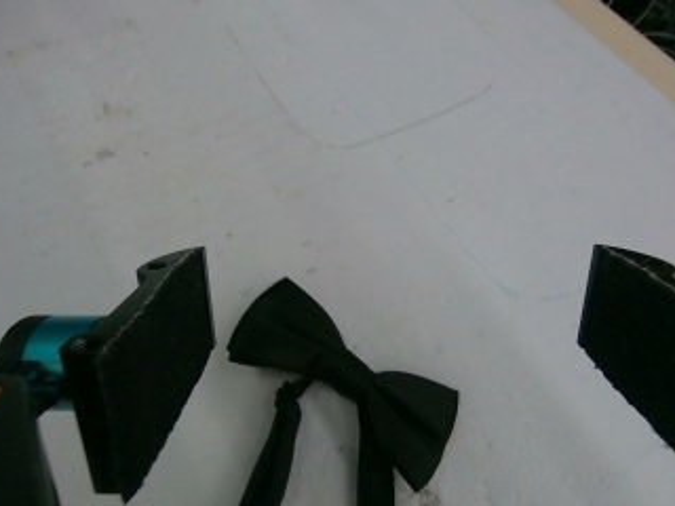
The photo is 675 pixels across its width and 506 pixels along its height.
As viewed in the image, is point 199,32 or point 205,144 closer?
point 205,144

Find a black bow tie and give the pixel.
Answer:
(344,384)

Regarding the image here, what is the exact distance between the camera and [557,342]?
0.22 metres

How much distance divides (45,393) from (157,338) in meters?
0.02

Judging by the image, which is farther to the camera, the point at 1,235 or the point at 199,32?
the point at 199,32

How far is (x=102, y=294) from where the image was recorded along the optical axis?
0.686 feet

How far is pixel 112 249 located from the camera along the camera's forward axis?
22.0 centimetres

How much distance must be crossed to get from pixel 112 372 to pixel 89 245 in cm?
17.9

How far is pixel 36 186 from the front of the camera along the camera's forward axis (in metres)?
0.23

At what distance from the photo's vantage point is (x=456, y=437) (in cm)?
19.3

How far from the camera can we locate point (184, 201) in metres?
0.24

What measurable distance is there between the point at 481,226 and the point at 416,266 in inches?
1.81

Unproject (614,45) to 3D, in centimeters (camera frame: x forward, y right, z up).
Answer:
(34.4, 21.3, 16.0)

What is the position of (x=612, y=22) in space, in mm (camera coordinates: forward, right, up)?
(366, 225, 189)

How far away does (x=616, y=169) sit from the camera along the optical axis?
274 mm

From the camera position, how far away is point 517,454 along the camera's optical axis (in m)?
0.19

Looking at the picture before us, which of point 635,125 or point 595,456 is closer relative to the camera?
point 595,456

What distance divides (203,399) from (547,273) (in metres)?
0.18
